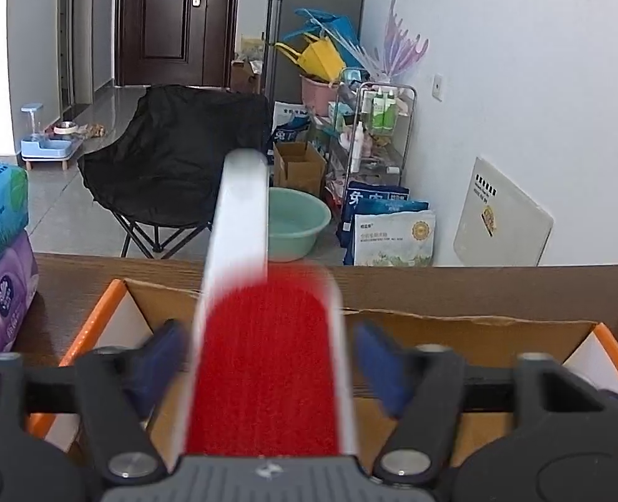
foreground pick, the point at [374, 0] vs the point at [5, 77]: the point at [5, 77]
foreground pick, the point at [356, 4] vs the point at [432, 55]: the point at [432, 55]
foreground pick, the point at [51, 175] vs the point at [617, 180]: the point at [617, 180]
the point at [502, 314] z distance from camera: 1.3 ft
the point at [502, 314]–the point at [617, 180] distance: 2.1 ft
